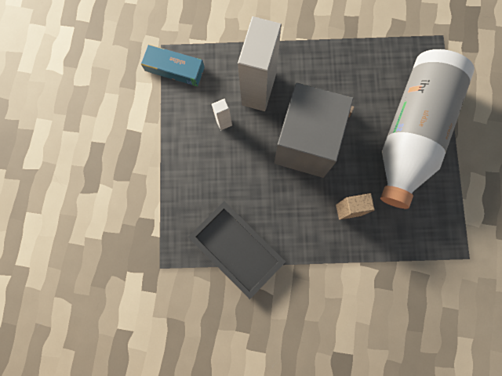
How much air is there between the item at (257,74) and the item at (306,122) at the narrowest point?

2.7cm

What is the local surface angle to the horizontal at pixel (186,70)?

0 deg

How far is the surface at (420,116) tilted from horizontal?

23 deg

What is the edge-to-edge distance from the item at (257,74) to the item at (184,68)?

5.6cm

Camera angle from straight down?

10 deg

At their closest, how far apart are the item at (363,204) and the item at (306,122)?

3.4cm

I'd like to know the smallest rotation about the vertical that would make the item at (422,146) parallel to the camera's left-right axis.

67 deg

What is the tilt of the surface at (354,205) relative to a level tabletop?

0 deg

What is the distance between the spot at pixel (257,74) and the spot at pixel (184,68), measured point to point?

12.0cm

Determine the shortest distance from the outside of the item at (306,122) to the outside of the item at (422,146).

5.1cm

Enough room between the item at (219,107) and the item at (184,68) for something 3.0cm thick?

yes

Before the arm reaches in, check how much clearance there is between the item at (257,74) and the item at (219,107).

2.1cm

